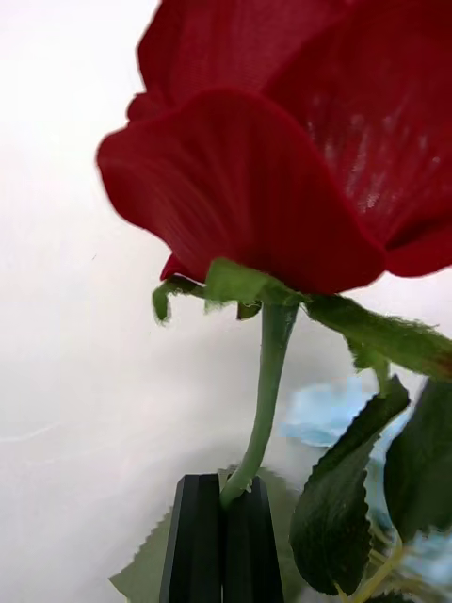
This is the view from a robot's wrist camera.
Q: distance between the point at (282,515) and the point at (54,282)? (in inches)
7.1

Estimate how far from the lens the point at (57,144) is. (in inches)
8.8

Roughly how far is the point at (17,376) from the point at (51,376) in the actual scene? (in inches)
0.7

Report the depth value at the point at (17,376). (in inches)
7.6

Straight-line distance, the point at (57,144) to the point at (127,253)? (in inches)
3.2

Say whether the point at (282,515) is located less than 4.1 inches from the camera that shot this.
no

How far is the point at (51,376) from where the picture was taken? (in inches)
7.7

